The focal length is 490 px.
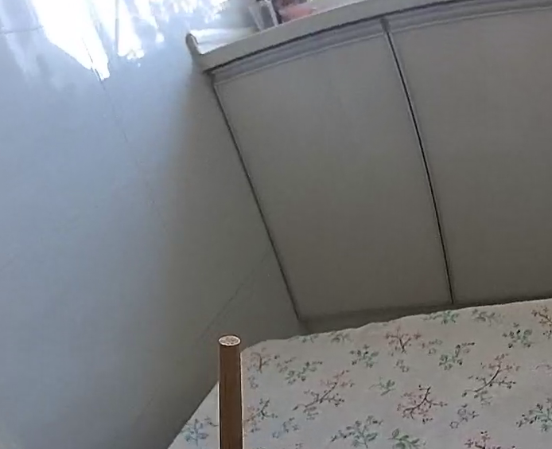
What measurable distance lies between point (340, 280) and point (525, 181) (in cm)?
49.3

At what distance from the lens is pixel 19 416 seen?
1.578ft

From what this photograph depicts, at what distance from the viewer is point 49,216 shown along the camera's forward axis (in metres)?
0.599

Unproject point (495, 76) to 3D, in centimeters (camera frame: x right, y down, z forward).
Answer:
(42.7, -31.2, 86.5)

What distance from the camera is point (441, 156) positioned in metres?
0.967

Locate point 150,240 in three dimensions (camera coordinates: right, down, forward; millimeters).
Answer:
(-203, 22, 782)

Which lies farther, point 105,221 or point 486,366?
point 105,221

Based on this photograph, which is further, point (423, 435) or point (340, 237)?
point (340, 237)

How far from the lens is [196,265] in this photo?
34.88 inches

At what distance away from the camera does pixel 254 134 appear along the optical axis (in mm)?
1085

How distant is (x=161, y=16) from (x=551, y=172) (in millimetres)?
845

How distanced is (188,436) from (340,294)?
700 millimetres

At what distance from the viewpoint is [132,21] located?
0.853 metres

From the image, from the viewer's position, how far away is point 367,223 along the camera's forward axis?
107.7 centimetres

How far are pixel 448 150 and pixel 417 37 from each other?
239 mm

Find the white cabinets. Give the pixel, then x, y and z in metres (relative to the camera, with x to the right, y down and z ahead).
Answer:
(485, 144), at (0.421, -0.181, 0.924)

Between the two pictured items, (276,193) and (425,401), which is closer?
(425,401)

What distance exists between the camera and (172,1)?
3.279 feet
